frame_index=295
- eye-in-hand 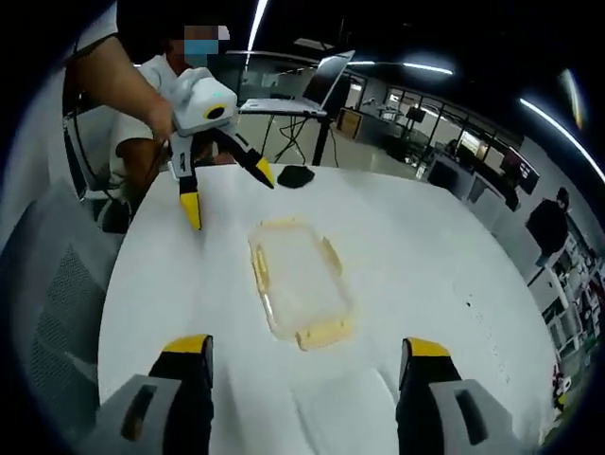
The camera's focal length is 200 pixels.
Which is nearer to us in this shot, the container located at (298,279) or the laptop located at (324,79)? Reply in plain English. Weighing the container located at (298,279) against the laptop located at (324,79) for camera distance, the nearer is the container.
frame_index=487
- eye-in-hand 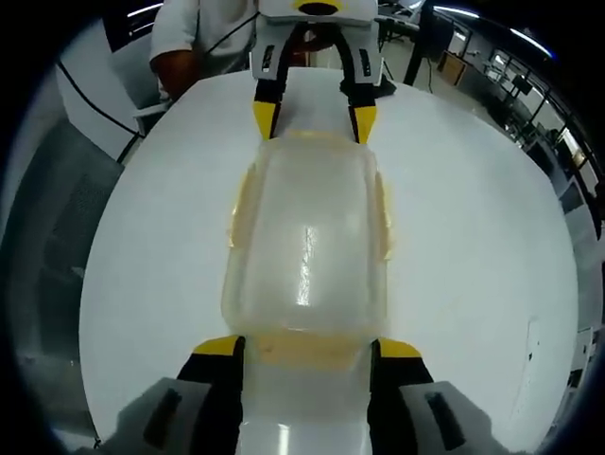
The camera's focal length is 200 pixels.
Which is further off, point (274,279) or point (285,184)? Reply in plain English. Seen from the camera, of point (274,279) and point (285,184) the further one is point (285,184).
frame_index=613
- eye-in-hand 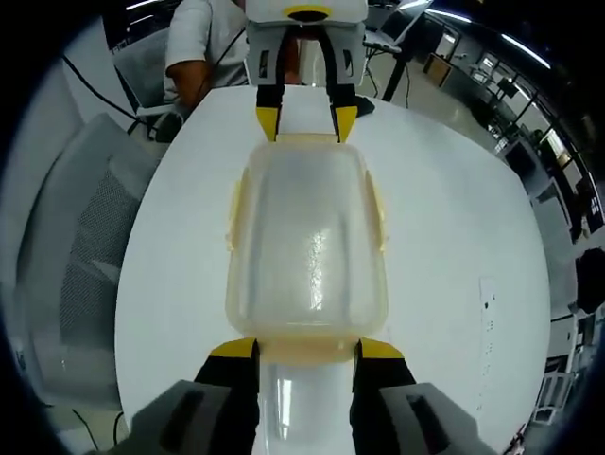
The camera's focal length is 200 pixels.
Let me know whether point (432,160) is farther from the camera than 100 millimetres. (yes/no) yes
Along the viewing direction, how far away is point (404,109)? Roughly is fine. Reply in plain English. The distance from the camera to point (404,109) is 392 millimetres.
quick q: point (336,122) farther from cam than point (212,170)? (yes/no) no
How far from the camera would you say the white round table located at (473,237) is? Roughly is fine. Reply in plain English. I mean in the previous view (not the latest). Along the camera's viewing axis, the white round table located at (473,237) is 150 millimetres out.
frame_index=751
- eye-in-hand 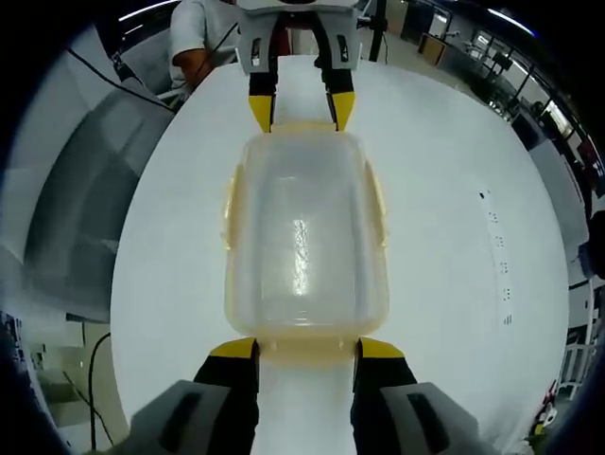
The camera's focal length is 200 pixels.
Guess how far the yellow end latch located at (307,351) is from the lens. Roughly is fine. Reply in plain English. The image puts the yellow end latch located at (307,351) at a depth of 107 millimetres.
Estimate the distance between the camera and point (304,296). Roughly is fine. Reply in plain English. The camera sees point (304,296) at a depth of 180 millimetres.
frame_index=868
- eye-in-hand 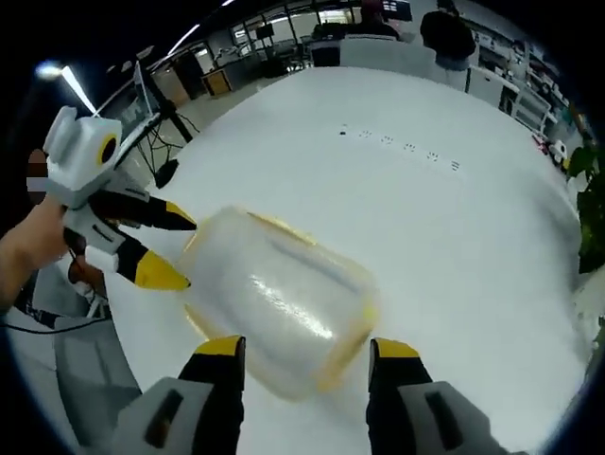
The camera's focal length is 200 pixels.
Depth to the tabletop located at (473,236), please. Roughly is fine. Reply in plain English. From where the picture was taken, the tabletop located at (473,236) is about 185 millimetres away.
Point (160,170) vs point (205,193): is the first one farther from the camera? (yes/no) yes
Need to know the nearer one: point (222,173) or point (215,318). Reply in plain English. In the comparison between point (222,173) and point (215,318), the closer to the camera is point (215,318).
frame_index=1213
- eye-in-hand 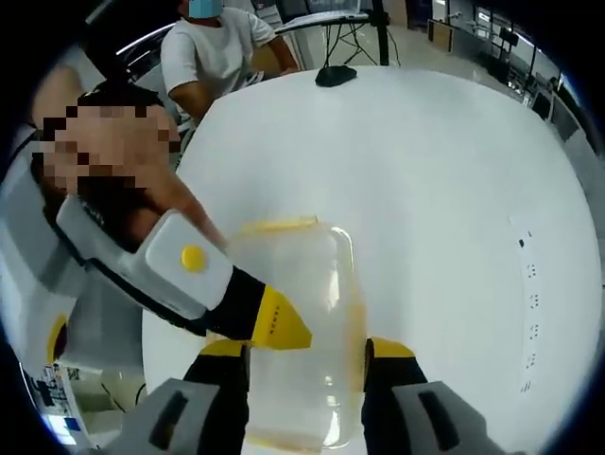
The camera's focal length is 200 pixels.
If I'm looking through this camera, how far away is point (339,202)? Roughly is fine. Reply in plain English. Point (339,202) is at a depth of 227 millimetres.
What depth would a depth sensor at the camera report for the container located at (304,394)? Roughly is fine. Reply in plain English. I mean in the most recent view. The camera sees the container located at (304,394) at a depth of 164 millimetres.
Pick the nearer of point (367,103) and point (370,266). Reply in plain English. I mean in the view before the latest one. Of point (367,103) and point (370,266), the lower depth value goes to point (370,266).
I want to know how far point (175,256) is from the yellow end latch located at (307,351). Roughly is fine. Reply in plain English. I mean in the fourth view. Measured point to point, point (175,256) and the yellow end latch located at (307,351) are 192 millimetres apart.
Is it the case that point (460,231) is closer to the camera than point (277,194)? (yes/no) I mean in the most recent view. yes
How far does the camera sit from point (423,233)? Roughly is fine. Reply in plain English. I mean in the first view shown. Seen from the camera, point (423,233) lies at a depth of 417 millimetres.
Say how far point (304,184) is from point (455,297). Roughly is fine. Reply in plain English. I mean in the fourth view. Taking depth into account, point (304,184) and point (455,297) are 225 millimetres apart.
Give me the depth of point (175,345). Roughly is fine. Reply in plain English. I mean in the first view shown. The depth at point (175,345) is 79 millimetres.
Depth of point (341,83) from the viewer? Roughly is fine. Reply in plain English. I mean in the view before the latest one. Seen from the camera, point (341,83) lies at a depth of 487 millimetres.
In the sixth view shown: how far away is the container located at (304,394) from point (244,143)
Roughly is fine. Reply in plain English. The distance from point (244,143) to the container located at (304,394) is 383 millimetres.
